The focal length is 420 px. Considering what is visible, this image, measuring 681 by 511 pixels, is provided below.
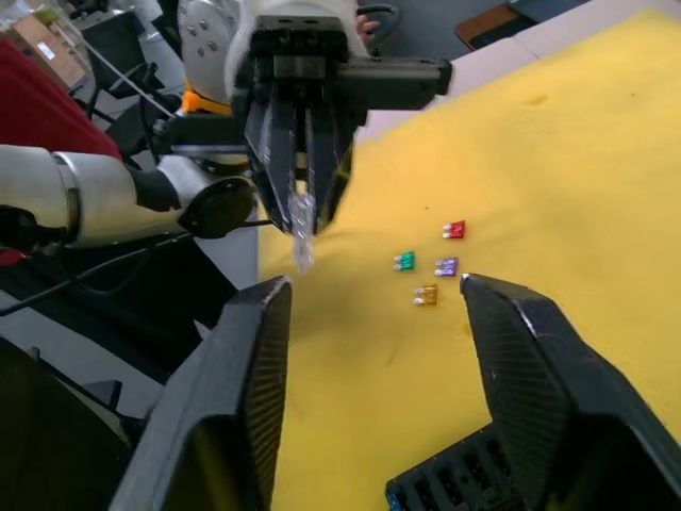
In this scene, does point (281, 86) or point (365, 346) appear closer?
point (281, 86)

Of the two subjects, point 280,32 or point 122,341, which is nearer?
point 280,32

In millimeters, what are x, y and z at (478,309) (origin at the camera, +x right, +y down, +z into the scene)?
(32, 13, 93)

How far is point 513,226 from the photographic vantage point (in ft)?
1.179

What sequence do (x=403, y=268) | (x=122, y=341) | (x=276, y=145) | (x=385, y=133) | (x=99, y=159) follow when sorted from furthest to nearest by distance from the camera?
(x=122, y=341)
(x=385, y=133)
(x=403, y=268)
(x=99, y=159)
(x=276, y=145)

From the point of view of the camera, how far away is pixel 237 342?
0.066 meters

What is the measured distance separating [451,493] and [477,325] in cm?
18.4

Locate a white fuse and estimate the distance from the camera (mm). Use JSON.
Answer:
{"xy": [302, 236], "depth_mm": 115}

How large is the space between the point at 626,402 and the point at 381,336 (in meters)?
0.285

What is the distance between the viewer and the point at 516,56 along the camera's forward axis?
0.552 meters

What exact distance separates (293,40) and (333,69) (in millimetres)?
18

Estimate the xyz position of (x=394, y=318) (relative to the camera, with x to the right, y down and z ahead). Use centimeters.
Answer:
(4.7, 5.6, 34.5)

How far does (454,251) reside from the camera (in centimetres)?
36.5

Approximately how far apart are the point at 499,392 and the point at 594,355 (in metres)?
0.023

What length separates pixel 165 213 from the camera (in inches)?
12.83

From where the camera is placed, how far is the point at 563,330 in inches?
2.65

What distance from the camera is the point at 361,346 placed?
340 millimetres

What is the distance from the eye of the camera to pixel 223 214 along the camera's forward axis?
1.142 ft
